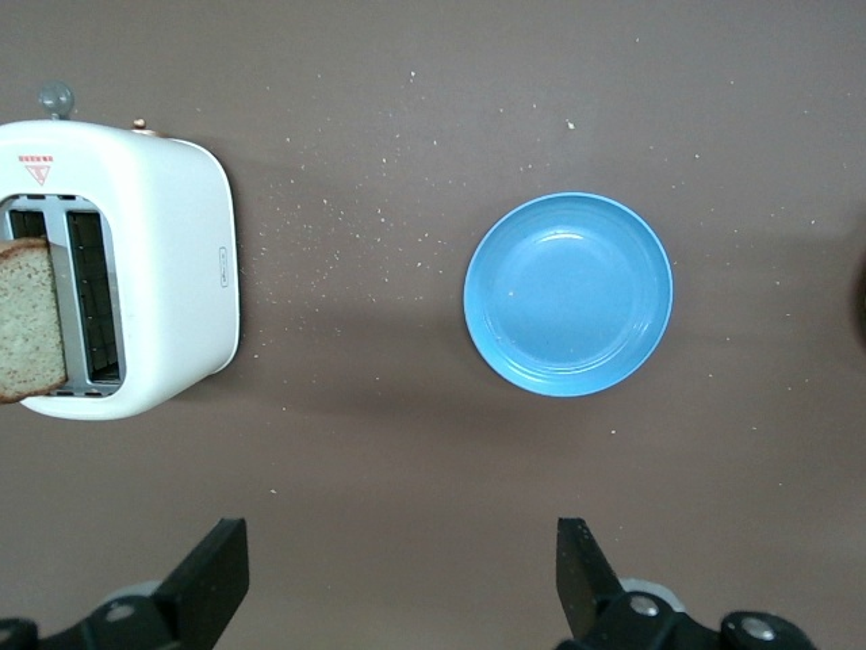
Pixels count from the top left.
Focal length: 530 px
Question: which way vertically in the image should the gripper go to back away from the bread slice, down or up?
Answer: down

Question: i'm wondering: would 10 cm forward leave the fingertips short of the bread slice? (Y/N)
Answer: Y

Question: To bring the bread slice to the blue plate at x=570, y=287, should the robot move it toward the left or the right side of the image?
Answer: right

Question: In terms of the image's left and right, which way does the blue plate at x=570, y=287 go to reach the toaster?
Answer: left

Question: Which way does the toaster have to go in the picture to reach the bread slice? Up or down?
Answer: down

